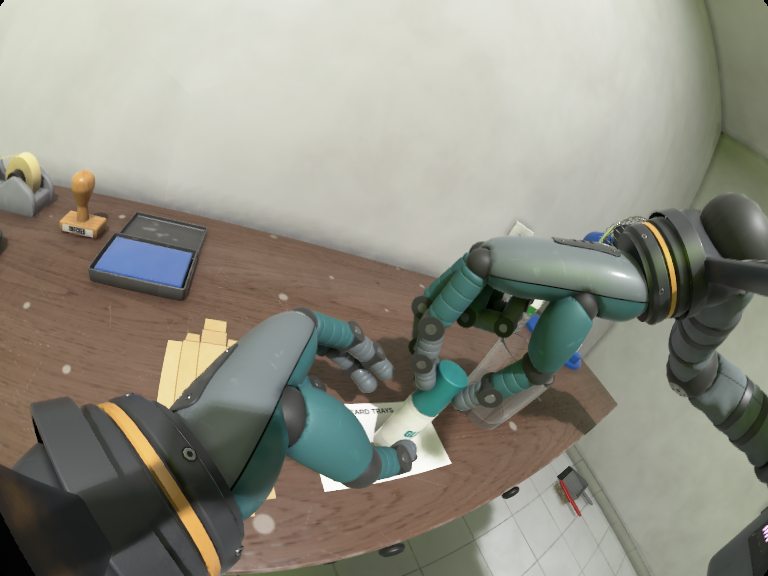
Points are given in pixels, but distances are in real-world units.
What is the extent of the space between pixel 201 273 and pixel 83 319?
143 mm

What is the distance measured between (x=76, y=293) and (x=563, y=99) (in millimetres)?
816

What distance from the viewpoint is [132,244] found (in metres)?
0.222

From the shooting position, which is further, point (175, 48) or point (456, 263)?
point (175, 48)

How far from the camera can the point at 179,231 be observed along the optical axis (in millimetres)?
298

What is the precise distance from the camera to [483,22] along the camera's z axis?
0.987 ft

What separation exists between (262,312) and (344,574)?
3.017 ft

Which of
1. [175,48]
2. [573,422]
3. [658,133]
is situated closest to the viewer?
[175,48]

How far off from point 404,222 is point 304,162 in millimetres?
209

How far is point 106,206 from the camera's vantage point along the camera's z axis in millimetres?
251

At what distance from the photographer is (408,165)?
43.9 centimetres

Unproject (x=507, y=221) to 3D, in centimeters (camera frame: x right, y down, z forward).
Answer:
(27.7, -14.9, 59.2)

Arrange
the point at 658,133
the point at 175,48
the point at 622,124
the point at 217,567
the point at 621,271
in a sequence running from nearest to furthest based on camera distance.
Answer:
the point at 217,567, the point at 621,271, the point at 175,48, the point at 622,124, the point at 658,133

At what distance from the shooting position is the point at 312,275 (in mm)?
379

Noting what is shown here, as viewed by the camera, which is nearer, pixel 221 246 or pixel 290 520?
pixel 290 520

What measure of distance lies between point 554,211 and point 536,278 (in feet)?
2.120

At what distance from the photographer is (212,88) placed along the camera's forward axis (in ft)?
0.869

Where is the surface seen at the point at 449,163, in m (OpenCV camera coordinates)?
(0.114, -0.217, 0.459)

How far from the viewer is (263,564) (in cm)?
10.1

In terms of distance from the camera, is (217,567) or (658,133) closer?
(217,567)

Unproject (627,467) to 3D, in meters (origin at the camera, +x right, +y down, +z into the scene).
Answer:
(1.602, 1.181, 1.133)

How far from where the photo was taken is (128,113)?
0.228 meters

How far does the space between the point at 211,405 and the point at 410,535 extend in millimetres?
186
